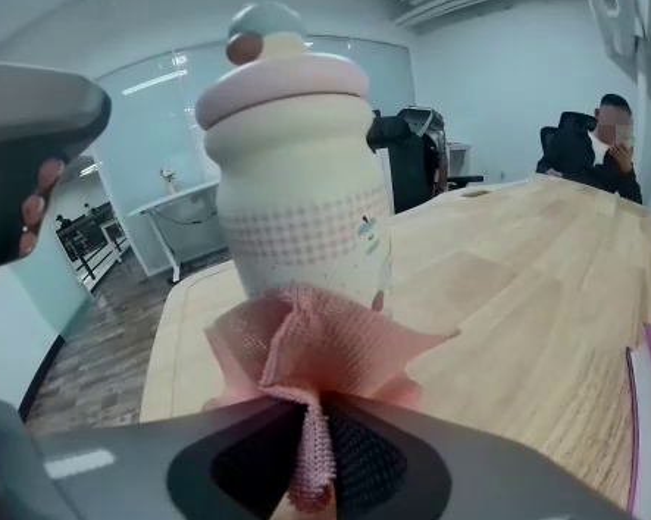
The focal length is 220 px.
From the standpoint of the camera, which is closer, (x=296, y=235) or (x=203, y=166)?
(x=296, y=235)

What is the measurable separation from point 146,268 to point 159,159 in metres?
1.276

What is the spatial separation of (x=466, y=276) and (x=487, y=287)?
25mm

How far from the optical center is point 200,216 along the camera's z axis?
7.453ft

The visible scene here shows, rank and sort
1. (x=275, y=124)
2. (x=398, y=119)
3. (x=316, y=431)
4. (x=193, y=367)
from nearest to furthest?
(x=275, y=124) < (x=316, y=431) < (x=193, y=367) < (x=398, y=119)

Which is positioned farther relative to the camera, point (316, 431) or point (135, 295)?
point (135, 295)

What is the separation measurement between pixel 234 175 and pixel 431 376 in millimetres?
158

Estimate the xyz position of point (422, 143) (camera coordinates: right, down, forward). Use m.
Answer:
(0.621, -0.758, 1.298)

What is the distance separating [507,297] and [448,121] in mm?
3789

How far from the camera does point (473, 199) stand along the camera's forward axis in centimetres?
46.1

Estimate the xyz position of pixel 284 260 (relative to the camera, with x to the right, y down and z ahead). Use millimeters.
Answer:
(-16, 0, 85)

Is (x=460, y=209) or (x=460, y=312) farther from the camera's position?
(x=460, y=209)

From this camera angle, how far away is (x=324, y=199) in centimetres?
6.9

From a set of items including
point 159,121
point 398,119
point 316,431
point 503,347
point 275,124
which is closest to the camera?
point 275,124

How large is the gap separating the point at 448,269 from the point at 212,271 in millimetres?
337

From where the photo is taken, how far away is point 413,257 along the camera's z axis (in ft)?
0.878

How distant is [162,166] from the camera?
6.545 ft

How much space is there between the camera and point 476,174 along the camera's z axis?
110.14 inches

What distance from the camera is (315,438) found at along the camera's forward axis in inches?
3.36

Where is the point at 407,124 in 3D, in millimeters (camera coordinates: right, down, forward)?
(521, -870, 1270)

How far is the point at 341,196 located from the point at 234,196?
0.121 feet

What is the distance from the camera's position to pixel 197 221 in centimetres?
227.3

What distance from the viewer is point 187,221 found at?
221.9 cm
